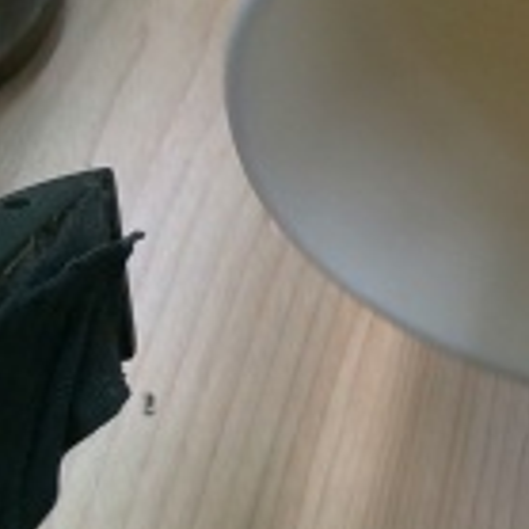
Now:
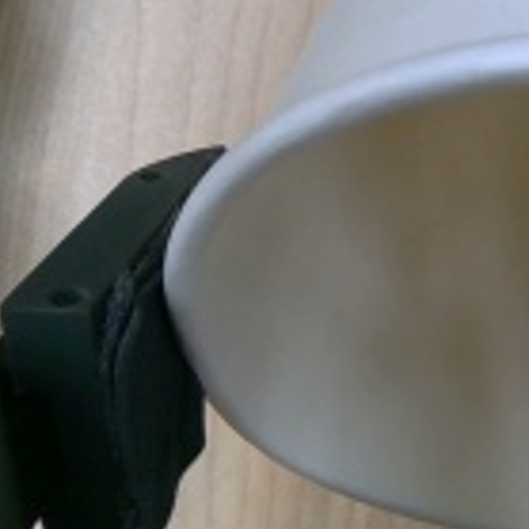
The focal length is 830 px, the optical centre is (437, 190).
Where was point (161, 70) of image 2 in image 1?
hidden
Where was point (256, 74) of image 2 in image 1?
[185, 237]
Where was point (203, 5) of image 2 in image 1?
[148, 172]
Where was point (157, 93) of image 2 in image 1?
hidden
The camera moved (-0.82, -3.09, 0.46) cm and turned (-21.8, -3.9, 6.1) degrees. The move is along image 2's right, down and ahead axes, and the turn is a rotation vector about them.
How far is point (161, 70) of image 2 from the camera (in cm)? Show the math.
In image 1: hidden, so can't triangulate
Depth ≈ 18.1 cm
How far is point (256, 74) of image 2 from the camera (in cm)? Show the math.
In image 1: (185, 237)
Lens distortion: small
Without the rotation = (185, 237) rotated by (21.8, 3.9, -6.1) degrees = (225, -61)
Shift in y = -61 − 74 = -135 px
Pixels from centre = -61 − 190 = -251 px
Depth = (focal length × move down − pixels from centre × move ahead) / shift = (830 × (-3.09) − (-251) × 0.46) / (-135) = (-2564.7 − (-115.46)) / (-135) = -2449.24 / (-135) = 18.1 cm
